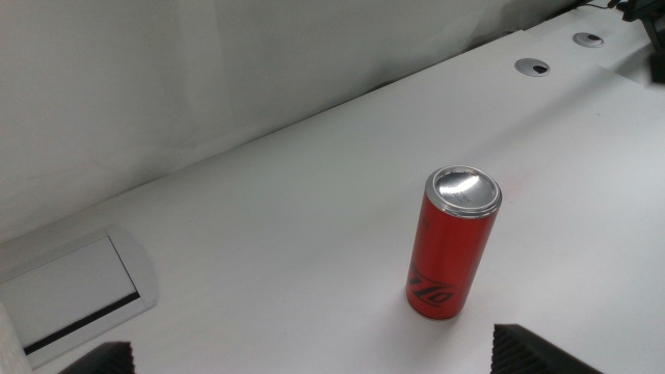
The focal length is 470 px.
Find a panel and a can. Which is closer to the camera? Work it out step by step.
Panel: at (73, 286), depth ≈ 44.8 cm
Can: at (454, 244), depth ≈ 33.2 cm
Compare the depths: 33.2 < 44.8
Closer: can
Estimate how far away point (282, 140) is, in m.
0.571
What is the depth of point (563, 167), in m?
0.528
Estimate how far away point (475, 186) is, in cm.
32.2
